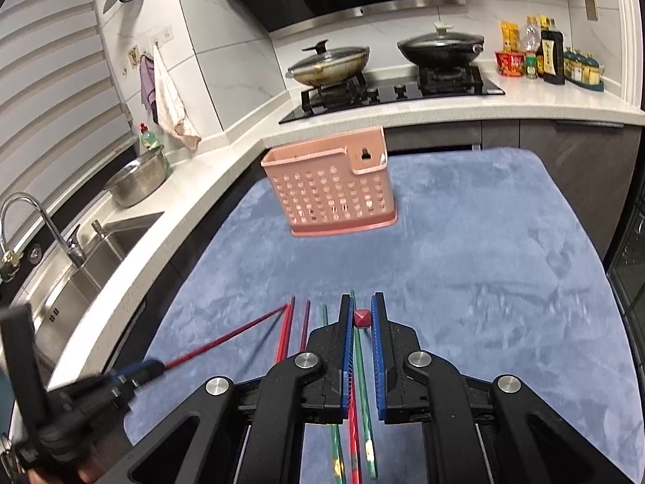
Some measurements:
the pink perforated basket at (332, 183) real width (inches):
7.0
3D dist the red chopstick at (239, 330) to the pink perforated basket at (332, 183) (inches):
9.9
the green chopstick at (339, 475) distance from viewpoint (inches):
7.8
